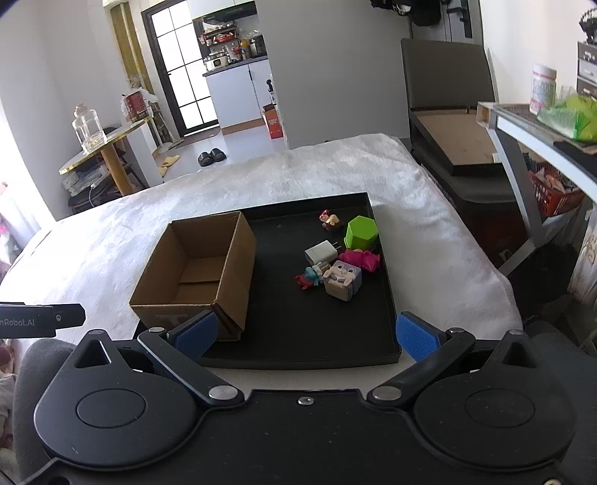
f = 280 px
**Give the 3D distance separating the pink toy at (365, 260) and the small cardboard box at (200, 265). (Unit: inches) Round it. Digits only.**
12

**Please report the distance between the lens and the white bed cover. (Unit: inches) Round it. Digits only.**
25

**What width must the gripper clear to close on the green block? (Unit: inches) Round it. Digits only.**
2

